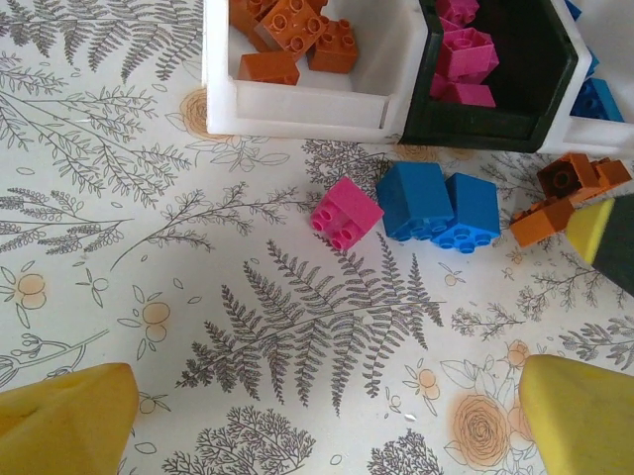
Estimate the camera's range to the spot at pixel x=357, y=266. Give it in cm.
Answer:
23.9
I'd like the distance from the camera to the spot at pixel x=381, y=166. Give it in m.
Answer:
0.274
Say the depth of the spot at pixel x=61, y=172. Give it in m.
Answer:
0.204
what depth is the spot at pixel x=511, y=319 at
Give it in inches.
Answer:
10.3
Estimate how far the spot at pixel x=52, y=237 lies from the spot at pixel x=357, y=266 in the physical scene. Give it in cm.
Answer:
16.5
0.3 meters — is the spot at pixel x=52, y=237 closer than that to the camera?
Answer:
Yep
